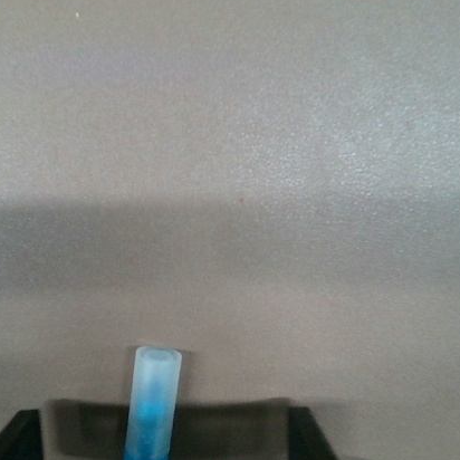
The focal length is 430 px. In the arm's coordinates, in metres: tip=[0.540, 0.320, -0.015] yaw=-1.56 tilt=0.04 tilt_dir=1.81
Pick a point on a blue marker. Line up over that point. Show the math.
Blue marker: at (151, 431)
Spot straight below the gripper: (165, 416)
Offset right in the picture ≈ -0.003 m
Offset up in the picture ≈ 0.006 m, ignoring height (the point only appears below the landing spot because of the viewpoint)
Picture right, in the arm's axes = (cos(yaw), sin(yaw)) = (cos(-1.56), sin(-1.56)) = (0.011, -1.000)
Picture up, in the arm's axes = (-sin(yaw), cos(yaw)) = (1.000, 0.011)
Move = offset right × picture right + offset up × picture up = -0.003 × (0.011, -1.000) + 0.006 × (1.000, 0.011) = (0.006, 0.003) m
Goal = tip + move = (0.540, 0.320) + (0.006, 0.003) = (0.546, 0.323) m
Length of the move = √(0.006² + 0.003²) = 0.007 m
Lined up already (within 0.02 m)? 0.007 < 0.02, so yes
